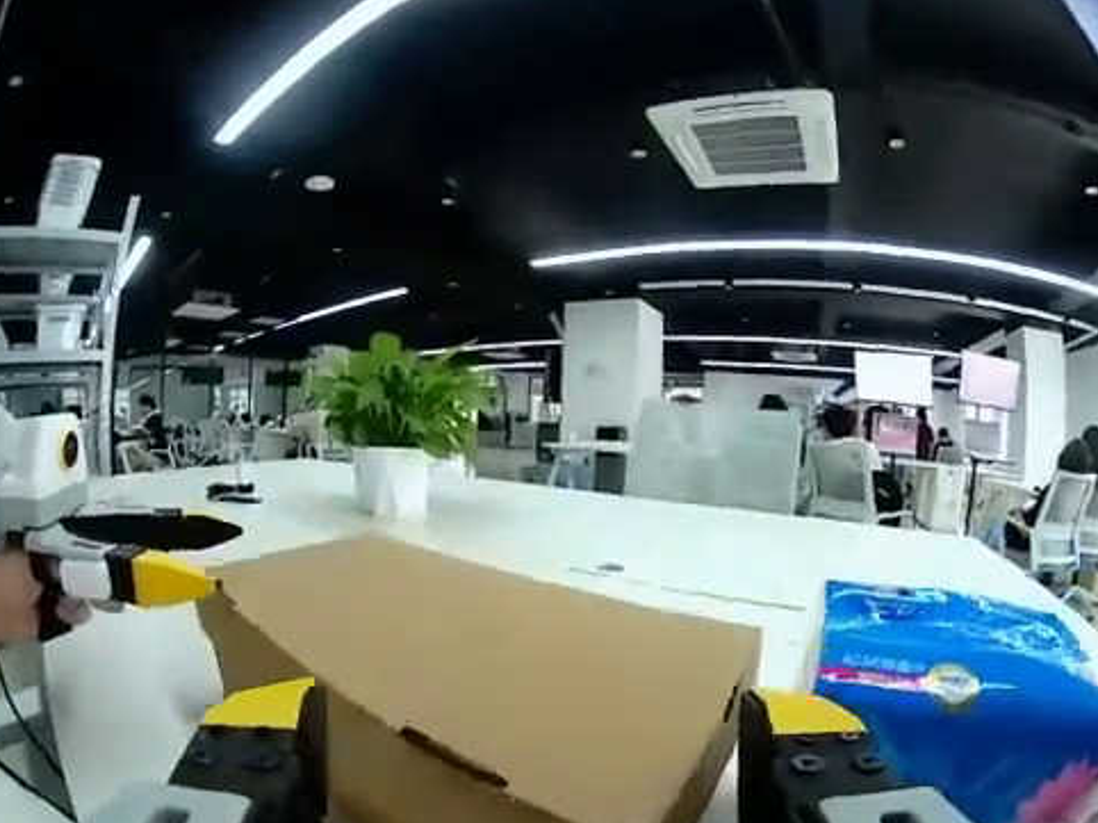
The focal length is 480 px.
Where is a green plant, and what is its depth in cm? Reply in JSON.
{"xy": [390, 397], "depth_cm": 80.6}
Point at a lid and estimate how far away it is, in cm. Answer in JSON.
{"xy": [582, 701], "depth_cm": 14.4}
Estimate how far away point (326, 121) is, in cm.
210.2
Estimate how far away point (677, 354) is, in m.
5.874
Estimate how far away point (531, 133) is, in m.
2.325
